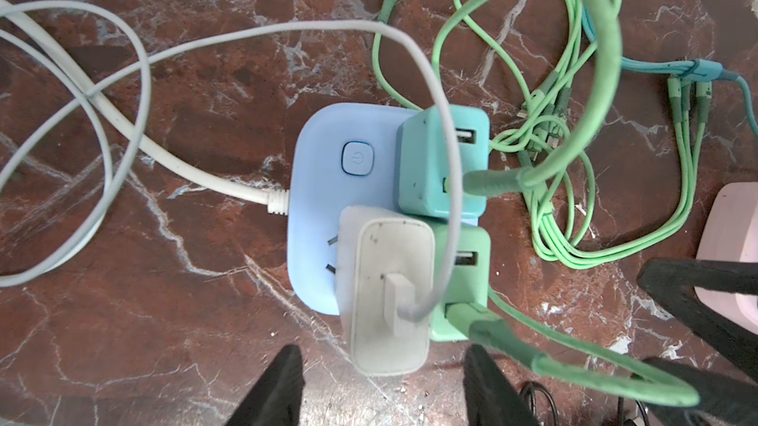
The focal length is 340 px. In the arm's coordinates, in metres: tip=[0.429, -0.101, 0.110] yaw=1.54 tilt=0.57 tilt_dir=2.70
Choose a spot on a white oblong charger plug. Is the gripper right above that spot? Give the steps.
White oblong charger plug: pixel (387, 290)
Where the gripper would land: (374, 352)
Gap right in the picture: about 0.003 m
Gap up in the picture: about 0.018 m
Picture right, in the arm's axes = (cos(yaw), sin(yaw)) = (cos(1.54), sin(1.54)) = (0.031, 1.000)
Picture up, in the arm's axes = (-sin(yaw), cos(yaw)) = (-1.000, 0.031)
Move = gap right * picture right + gap up * picture up = 0.003 * (0.031, 1.000) + 0.018 * (-1.000, 0.031) = (-0.018, 0.004) m
New position = tip + move = (0.429, -0.101) + (-0.018, 0.004) = (0.411, -0.097) m
Length of the move = sqrt((-0.018)^2 + 0.004^2) = 0.018 m
Lined up (within 0.02 m)? 0.018 < 0.02, so yes
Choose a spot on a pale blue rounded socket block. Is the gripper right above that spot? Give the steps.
Pale blue rounded socket block: pixel (323, 167)
Where the gripper would land: (374, 352)
Gap right in the picture: about -0.013 m
Gap up in the picture: about 0.056 m
Picture right, in the arm's axes = (cos(yaw), sin(yaw)) = (cos(1.54), sin(1.54)) = (0.031, 1.000)
Picture up, in the arm's axes = (-sin(yaw), cos(yaw)) = (-1.000, 0.031)
Move = gap right * picture right + gap up * picture up = -0.013 * (0.031, 1.000) + 0.056 * (-1.000, 0.031) = (-0.056, -0.011) m
New position = tip + move = (0.429, -0.101) + (-0.056, -0.011) = (0.373, -0.112) m
Length of the move = sqrt((-0.056)^2 + (-0.011)^2) = 0.057 m
Lined up (within 0.02 m)? 0.057 >= 0.02, so no
